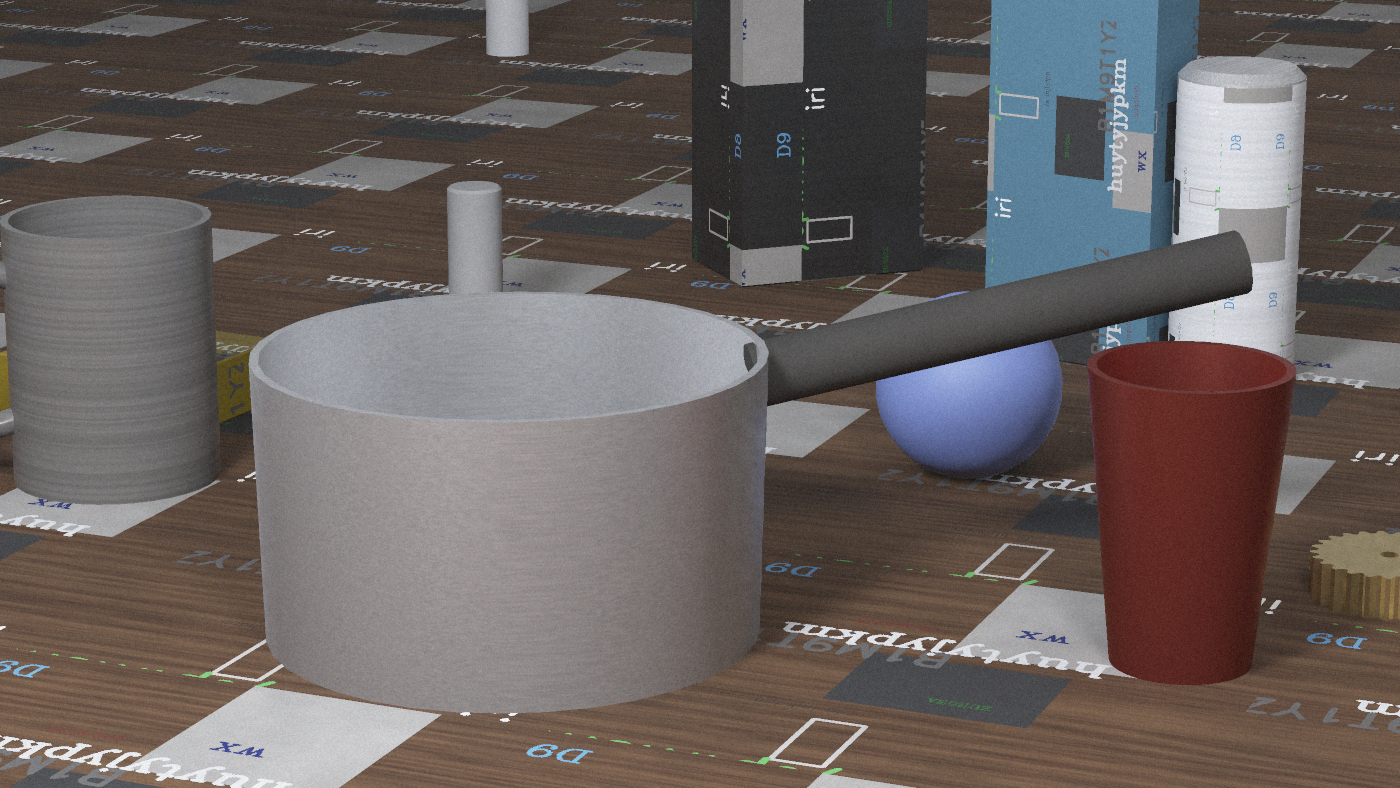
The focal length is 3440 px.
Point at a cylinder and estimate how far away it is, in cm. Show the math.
Location: (474, 237)
Edges: (448, 237), (501, 236)
Apparent size = √((501 - 448)² + (237 - 236)²) = 53 px
True size ≈ 2.3 cm
Depth = focal length · true size / apparent size = 3440 · 2.3 / 53 = 149.3 cm
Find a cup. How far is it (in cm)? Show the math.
Location: (1186, 501)
Edges: (1192, 341), (1192, 684)
Apparent size = 684 - 341 = 343 px
True size ≈ 11.3 cm
Depth = focal length · true size / apparent size = 3440 · 11.3 / 343 = 113.3 cm
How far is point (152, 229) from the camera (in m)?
1.334
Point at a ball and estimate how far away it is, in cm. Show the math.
Location: (974, 410)
Edges: (892, 438), (1061, 398)
Apparent size = √((1061 - 892)² + (438 - 398)²) = 174 px
True size ≈ 6.5 cm
Depth = focal length · true size / apparent size = 3440 · 6.5 / 174 = 128.5 cm
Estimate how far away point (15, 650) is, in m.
1.129
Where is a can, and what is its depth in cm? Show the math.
Location: (1242, 191)
Edges: (1173, 205), (1300, 211)
Apparent size = √((1300 - 1173)² + (211 - 205)²) = 127 px
True size ≈ 5.2 cm
Depth = focal length · true size / apparent size = 3440 · 5.2 / 127 = 140.9 cm
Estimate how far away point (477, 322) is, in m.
1.207
